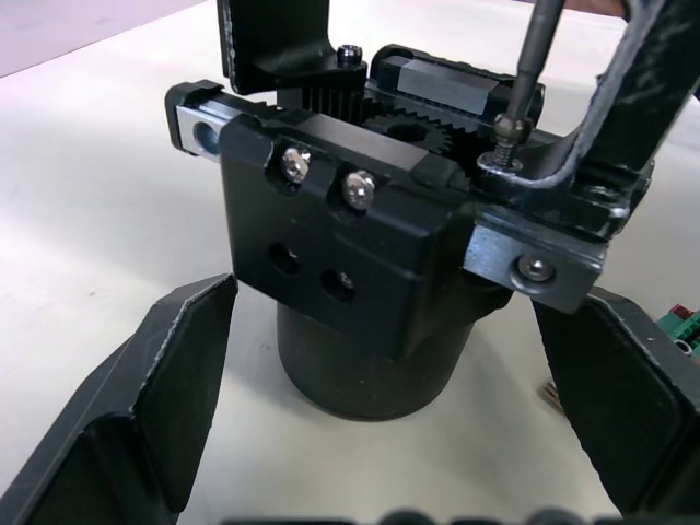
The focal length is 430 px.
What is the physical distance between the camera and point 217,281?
0.089 meters

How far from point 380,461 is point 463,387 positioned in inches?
1.15

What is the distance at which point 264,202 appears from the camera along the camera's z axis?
6.2cm

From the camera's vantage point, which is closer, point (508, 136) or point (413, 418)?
point (508, 136)

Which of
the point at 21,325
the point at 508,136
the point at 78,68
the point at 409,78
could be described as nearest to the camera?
the point at 508,136

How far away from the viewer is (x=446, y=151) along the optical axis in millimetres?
74

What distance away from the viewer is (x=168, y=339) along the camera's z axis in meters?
0.068

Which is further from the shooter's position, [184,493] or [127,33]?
[127,33]

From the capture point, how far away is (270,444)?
3.75 inches

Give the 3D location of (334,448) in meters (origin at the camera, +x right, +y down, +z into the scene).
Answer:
(-0.003, 0.042, 0.096)

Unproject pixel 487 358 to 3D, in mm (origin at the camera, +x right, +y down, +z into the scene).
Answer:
(37, 27, 117)

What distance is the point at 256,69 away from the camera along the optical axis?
0.076m

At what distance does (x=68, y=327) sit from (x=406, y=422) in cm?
9.1

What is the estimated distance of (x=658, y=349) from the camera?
0.064m

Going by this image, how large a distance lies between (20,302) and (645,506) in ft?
0.485

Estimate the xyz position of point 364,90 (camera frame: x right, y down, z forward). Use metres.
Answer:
(0.003, -0.034, 0.088)

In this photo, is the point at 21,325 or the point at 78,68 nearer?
the point at 21,325

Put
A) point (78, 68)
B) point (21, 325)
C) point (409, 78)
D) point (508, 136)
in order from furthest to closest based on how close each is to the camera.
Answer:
point (78, 68) > point (21, 325) > point (409, 78) > point (508, 136)

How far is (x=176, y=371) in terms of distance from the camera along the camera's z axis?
0.223 feet

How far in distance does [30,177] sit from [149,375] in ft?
0.469

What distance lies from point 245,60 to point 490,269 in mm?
54

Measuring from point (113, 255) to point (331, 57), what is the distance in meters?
0.094

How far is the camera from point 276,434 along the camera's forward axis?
0.317ft
